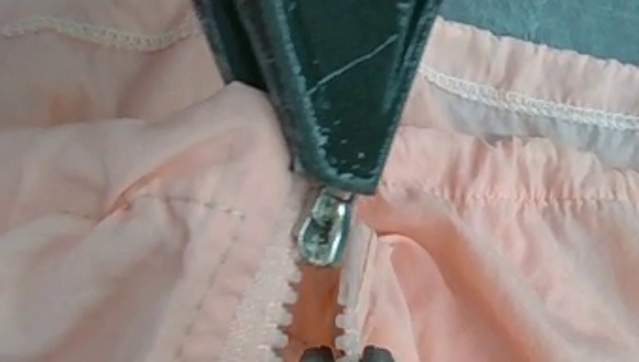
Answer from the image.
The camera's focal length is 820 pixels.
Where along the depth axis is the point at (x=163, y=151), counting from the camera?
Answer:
4.9 in
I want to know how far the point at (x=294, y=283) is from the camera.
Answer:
4.9 in
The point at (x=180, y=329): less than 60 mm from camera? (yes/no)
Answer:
No
